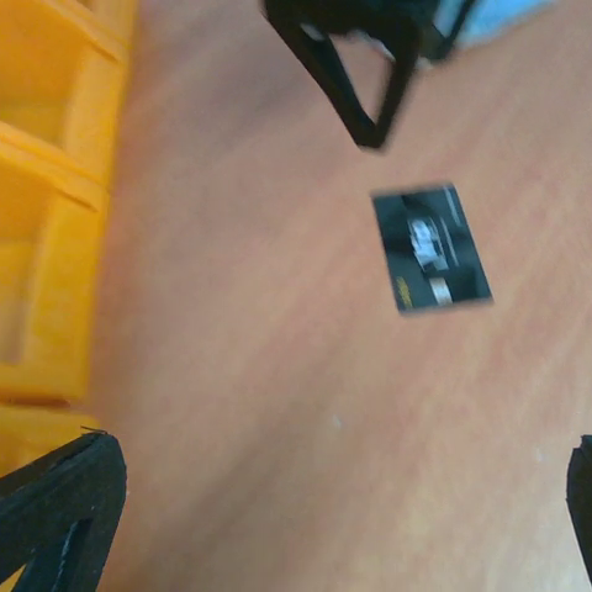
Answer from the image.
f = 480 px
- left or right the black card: right
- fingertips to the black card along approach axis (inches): 7.3
